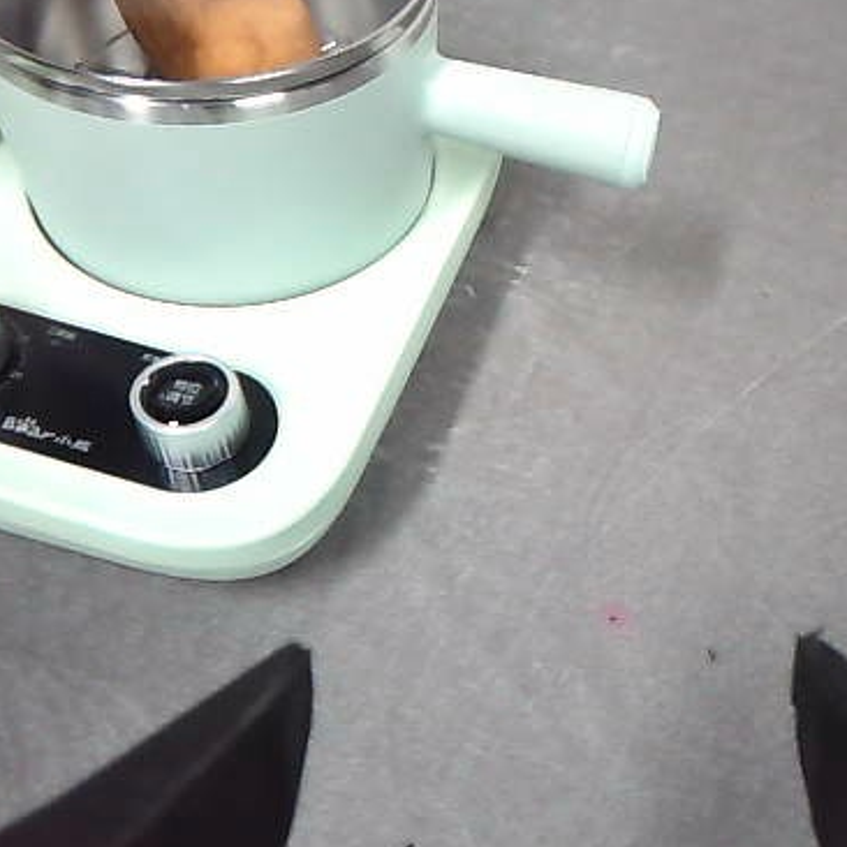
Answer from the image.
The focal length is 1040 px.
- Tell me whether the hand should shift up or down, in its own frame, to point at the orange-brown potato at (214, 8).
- up
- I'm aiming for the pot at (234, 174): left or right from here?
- left
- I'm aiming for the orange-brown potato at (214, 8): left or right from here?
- left
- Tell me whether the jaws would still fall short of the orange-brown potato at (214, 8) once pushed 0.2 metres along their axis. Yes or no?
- yes
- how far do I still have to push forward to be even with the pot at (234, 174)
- 23.0 centimetres
